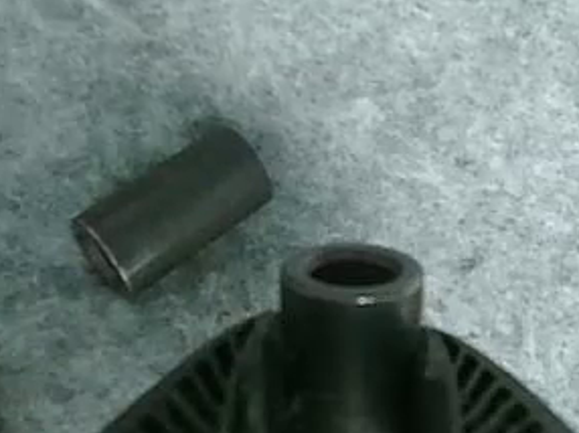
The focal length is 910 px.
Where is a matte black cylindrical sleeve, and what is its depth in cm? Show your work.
Pixel: (136, 233)
Opposite edges: (90, 264), (257, 156)
Span in pixels = √((257 - 90)² + (264 - 156)²) = 199 px
Real span ≈ 3.6 cm
Distance = focal length × real span / span in pixels = 910 × 3.6 / 199 = 16.5 cm
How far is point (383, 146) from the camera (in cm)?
19.8
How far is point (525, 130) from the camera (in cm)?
21.2
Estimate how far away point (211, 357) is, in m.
0.114
